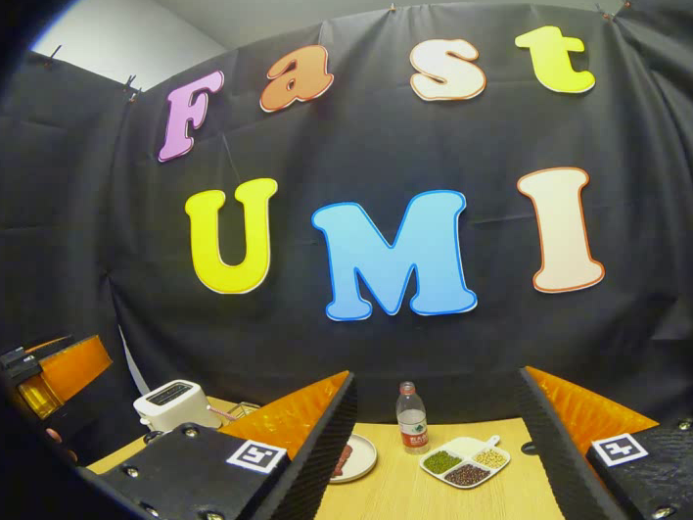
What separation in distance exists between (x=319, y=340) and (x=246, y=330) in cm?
21.9

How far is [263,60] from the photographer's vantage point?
31.55 inches

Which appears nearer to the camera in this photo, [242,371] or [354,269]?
[354,269]

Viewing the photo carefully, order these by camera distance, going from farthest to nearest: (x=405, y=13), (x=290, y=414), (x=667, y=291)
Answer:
1. (x=405, y=13)
2. (x=667, y=291)
3. (x=290, y=414)

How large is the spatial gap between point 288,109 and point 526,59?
669 mm

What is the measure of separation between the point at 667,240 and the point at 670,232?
0.082 ft

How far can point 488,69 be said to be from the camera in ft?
1.985

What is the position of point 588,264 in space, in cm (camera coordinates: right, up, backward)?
(52.0, -1.9, -53.5)

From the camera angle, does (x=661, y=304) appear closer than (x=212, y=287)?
Yes

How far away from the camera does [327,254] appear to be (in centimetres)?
73.8

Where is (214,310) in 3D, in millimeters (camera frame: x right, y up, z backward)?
(-386, -164, -841)

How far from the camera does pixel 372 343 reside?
0.719 meters

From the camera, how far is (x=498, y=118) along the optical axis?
0.601 m

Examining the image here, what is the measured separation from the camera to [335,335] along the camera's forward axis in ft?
2.453

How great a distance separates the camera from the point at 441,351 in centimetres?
66.5

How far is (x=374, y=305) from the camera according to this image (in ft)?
2.330

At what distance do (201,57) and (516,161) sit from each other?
78.65 inches

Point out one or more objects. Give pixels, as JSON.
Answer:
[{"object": "white toaster", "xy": [171, 404]}, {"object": "water bottle", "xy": [412, 420]}]
